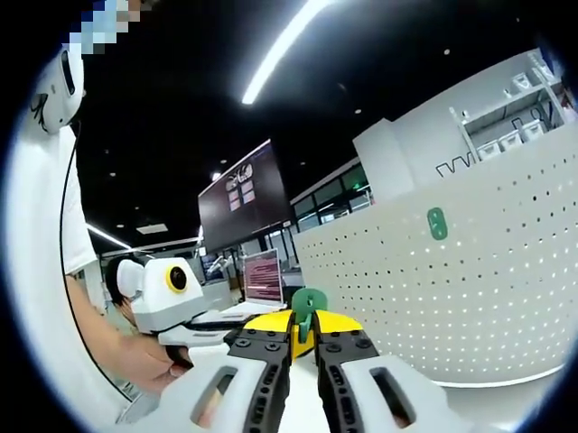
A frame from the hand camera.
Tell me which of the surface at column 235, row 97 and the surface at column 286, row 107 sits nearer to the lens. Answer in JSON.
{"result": "surface at column 235, row 97"}

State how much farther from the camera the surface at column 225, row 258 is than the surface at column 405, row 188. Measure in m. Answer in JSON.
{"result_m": 2.15}

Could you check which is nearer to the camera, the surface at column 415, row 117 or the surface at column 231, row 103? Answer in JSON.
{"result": "surface at column 231, row 103"}

